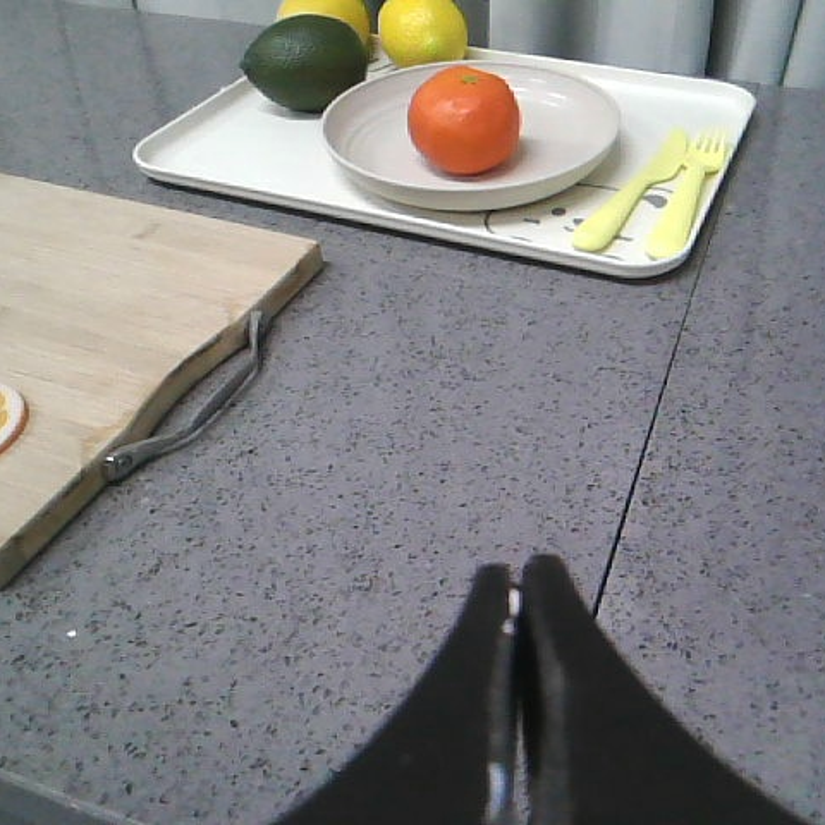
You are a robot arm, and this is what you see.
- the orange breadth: 6.9 cm
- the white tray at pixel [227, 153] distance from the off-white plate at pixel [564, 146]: 23.3 cm
